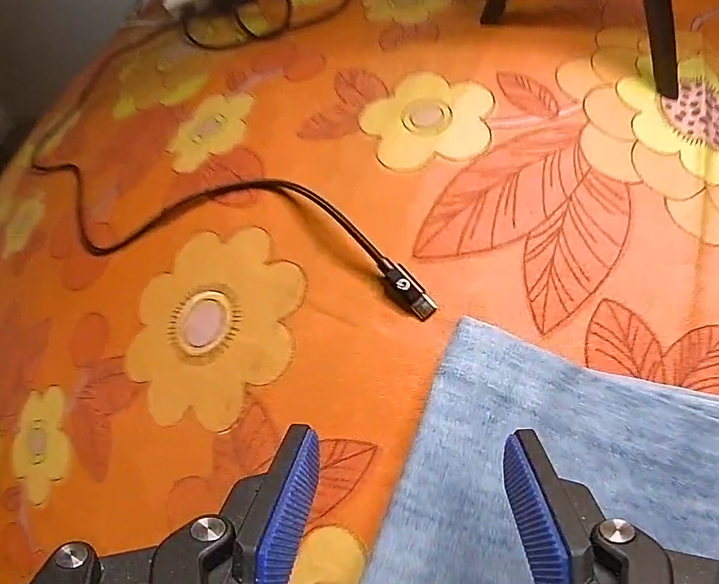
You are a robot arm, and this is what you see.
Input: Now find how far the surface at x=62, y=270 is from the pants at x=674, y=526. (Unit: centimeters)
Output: 36.4
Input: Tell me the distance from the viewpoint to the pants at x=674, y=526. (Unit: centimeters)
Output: 11.9
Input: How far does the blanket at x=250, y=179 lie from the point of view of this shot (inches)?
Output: 9.9
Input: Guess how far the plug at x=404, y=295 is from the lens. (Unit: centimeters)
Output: 19.4
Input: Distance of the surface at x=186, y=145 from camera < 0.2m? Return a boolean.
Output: false
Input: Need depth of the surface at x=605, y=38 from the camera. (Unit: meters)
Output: 0.239
